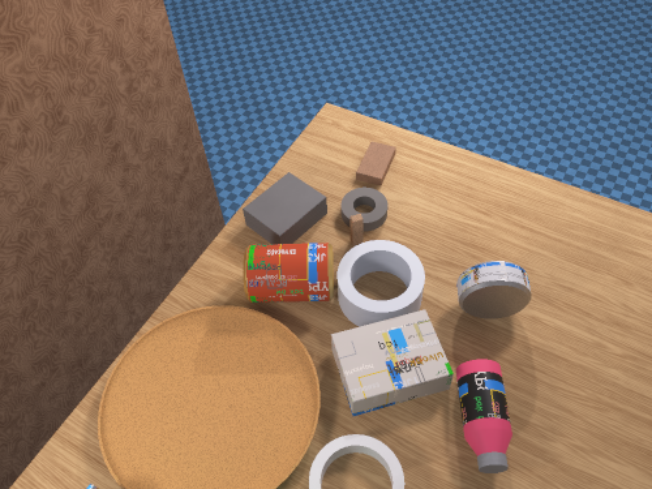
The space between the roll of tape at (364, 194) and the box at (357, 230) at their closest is 1.1 cm.
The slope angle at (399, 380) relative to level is 1°.
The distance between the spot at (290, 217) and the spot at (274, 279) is 12.2 cm.
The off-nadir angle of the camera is 37°.
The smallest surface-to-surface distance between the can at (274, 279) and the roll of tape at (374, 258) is 0.5 cm.
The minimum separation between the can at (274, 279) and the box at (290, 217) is 2.2 cm.
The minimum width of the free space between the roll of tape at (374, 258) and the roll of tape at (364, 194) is 5.3 cm.
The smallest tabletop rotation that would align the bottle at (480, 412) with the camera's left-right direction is 90°.
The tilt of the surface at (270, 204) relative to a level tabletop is 0°.
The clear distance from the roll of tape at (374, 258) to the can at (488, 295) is 4.0 cm.
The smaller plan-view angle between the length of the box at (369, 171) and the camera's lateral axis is 69°.
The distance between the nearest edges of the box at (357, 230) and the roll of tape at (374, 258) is 3.3 cm.
